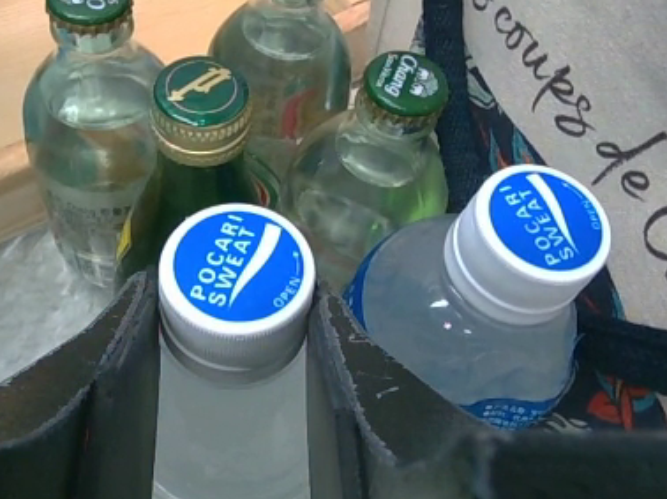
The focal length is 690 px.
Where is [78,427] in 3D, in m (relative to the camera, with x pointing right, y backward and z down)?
(-0.028, -0.075, 0.020)

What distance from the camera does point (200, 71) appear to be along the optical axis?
179 millimetres

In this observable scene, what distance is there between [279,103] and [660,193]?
0.145m

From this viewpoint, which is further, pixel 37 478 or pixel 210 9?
pixel 210 9

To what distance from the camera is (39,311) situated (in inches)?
13.02

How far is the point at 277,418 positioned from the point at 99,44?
13.6cm

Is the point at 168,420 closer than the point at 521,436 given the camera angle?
No

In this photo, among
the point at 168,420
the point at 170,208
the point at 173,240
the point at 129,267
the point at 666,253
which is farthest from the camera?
the point at 129,267

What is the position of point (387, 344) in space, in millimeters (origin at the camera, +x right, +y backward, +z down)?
(13, -179, 24)

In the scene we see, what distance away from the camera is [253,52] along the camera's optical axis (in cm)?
26.3

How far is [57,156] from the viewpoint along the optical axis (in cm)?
24.7

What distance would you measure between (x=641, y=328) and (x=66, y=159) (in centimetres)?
19.5

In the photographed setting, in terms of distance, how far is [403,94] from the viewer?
214 mm

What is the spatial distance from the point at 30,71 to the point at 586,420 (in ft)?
1.142

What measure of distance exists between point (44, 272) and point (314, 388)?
0.263 metres

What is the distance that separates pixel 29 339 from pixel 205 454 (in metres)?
0.195

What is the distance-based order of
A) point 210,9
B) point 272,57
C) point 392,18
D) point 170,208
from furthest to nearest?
point 210,9 > point 392,18 > point 272,57 > point 170,208

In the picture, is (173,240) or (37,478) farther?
(173,240)

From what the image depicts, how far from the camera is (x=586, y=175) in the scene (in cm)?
20.6

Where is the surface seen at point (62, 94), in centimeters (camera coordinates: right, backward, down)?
(-9.6, -23.4, -5.5)

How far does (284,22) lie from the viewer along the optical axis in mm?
250

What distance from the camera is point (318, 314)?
121mm

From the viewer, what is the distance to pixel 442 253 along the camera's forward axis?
0.575 feet
